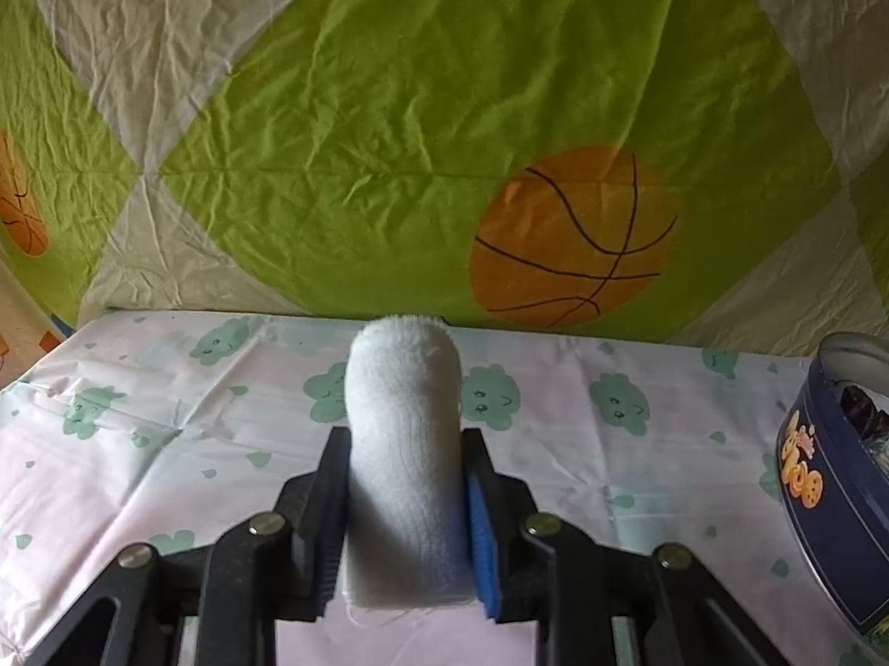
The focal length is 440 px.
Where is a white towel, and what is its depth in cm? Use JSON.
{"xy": [406, 555], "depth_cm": 8.8}
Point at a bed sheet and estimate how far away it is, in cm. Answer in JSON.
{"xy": [158, 428], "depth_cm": 24.5}
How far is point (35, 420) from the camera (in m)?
0.237
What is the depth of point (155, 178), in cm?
28.8
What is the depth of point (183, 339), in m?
0.348
